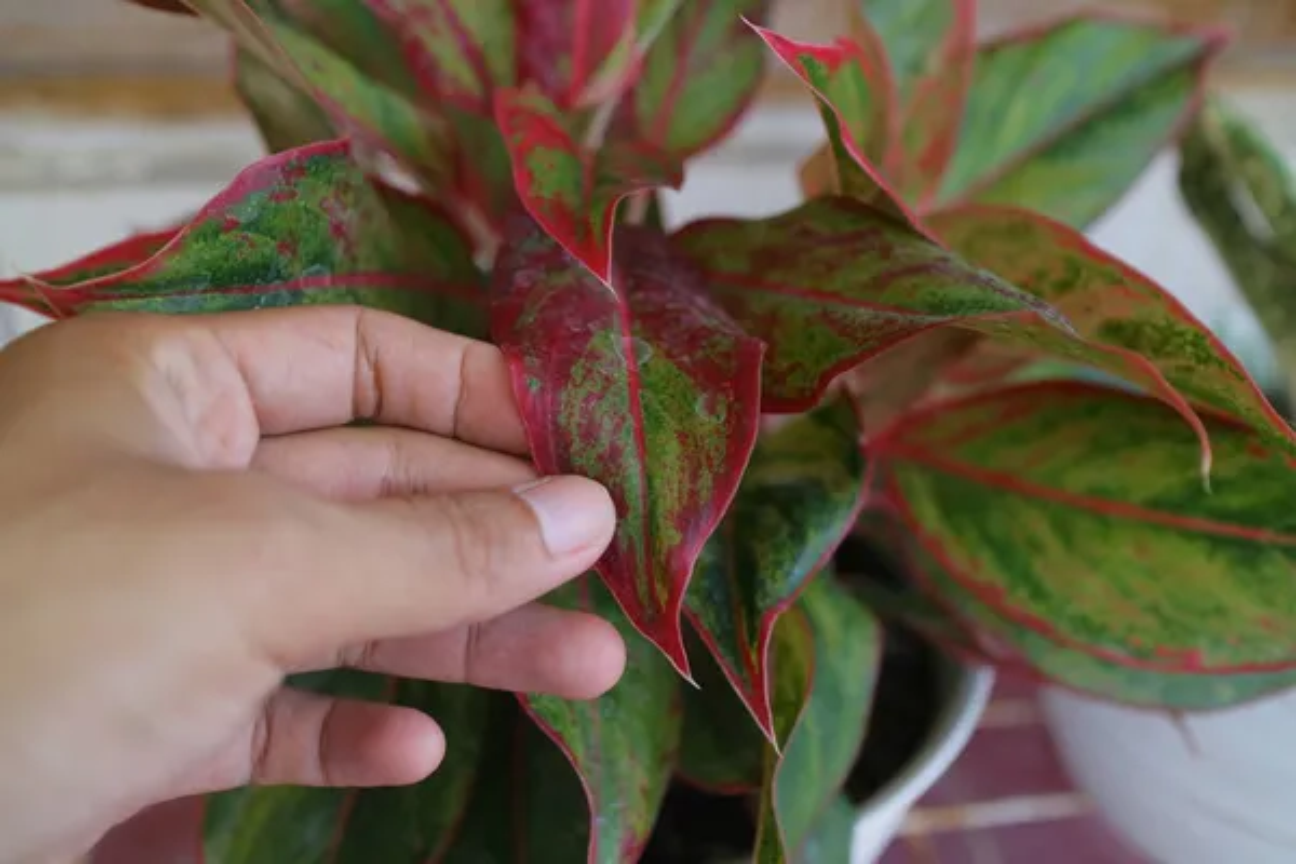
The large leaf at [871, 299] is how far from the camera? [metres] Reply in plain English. 0.409m from the camera.
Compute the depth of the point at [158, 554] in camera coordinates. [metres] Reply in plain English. Somewhere near 0.354m.
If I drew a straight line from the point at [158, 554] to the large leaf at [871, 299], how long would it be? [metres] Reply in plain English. My estimate is 0.168m.
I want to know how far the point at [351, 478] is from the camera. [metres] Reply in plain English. I'd say 0.434m.
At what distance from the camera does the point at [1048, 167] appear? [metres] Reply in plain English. It's about 0.531m away.
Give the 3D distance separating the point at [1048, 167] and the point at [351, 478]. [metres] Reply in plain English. Around 0.234m, point to point.
